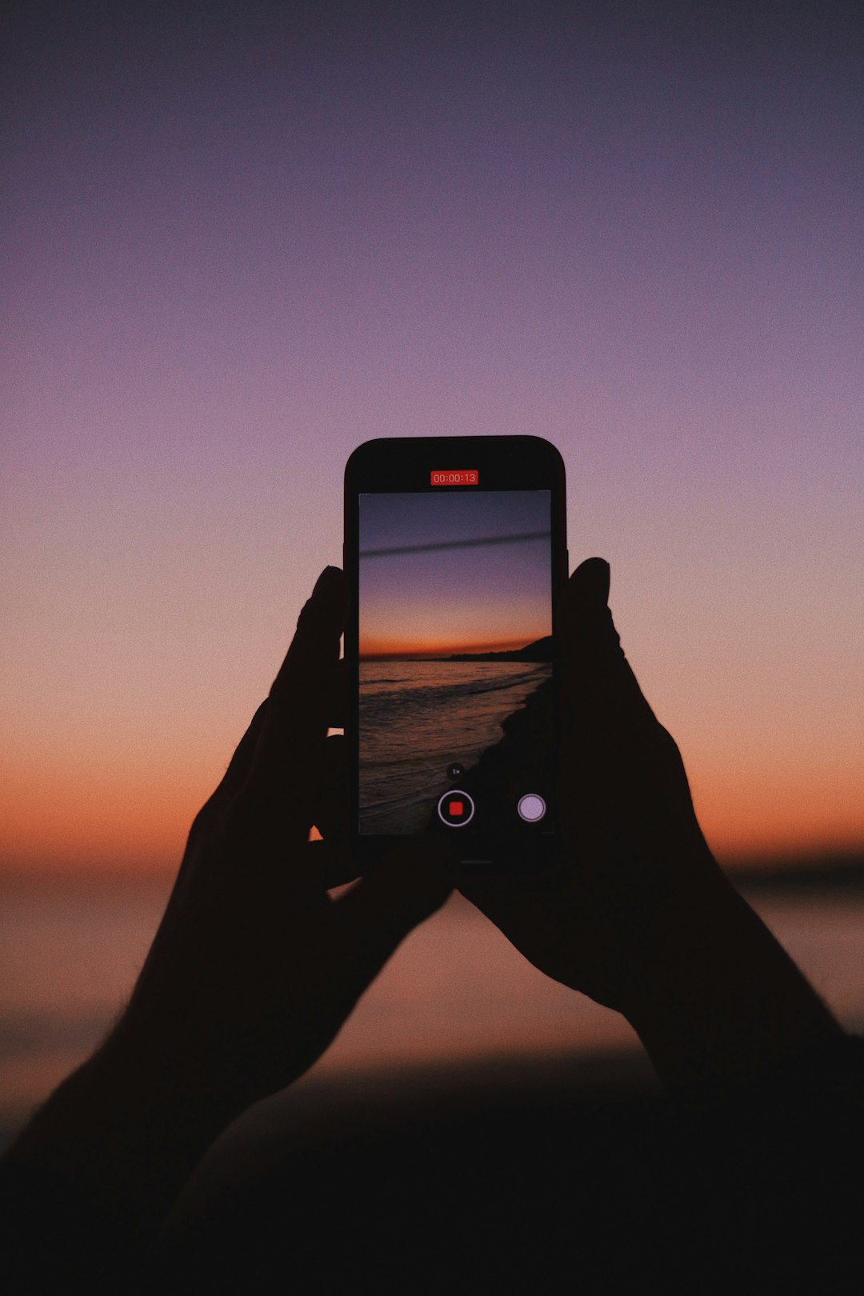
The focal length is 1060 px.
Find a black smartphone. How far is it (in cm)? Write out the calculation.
Position in the image: (456, 647)
Edges: (452, 437), (468, 869)
Size in pixels = √((468 - 452)² + (869 - 437)²) = 432 px
Actual size ≈ 14.2 cm
Distance = focal length · actual size / size in pixels = 1060 · 14.2 / 432 = 34.8 cm
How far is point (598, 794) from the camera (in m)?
0.315
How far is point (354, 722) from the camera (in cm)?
34.0
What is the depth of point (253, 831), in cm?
25.3
